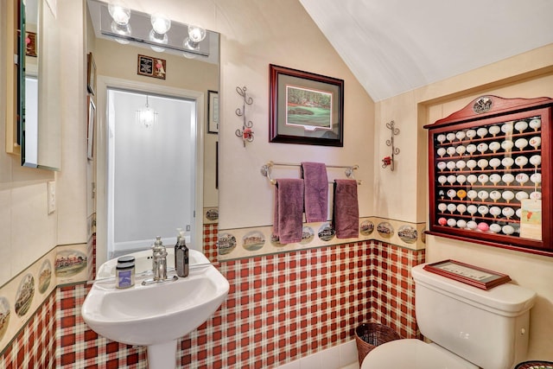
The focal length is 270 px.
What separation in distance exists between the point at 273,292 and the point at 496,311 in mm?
1088

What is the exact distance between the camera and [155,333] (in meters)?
0.98

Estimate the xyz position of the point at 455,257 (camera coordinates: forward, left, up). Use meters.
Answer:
(1.61, -1.07, -0.43)

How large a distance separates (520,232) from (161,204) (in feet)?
5.80

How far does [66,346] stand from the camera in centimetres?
119

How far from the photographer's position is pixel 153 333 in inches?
38.3

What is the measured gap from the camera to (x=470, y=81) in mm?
1453

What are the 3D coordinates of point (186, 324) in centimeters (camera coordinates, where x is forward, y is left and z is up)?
(103, 34, -53)

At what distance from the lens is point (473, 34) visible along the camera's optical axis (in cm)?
132

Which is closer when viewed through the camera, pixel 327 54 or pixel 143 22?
pixel 143 22

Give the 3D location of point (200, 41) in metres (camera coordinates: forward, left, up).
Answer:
(1.42, 0.40, 0.75)

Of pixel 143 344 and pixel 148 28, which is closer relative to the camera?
pixel 143 344

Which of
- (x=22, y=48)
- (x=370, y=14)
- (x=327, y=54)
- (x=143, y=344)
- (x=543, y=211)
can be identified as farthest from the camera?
(x=327, y=54)

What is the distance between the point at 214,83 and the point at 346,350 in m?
1.93

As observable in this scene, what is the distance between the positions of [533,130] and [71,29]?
2.14 metres

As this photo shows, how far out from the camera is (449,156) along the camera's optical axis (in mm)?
1601

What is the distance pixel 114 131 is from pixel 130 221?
0.43 meters

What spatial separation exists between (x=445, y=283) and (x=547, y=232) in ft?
1.59

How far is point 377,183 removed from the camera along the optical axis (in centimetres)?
196

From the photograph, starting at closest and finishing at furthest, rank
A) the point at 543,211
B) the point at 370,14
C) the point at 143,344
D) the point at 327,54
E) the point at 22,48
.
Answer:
the point at 22,48, the point at 143,344, the point at 543,211, the point at 370,14, the point at 327,54

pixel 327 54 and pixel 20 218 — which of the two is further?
pixel 327 54

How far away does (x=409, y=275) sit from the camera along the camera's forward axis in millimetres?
1747

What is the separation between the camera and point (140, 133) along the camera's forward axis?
4.28 ft
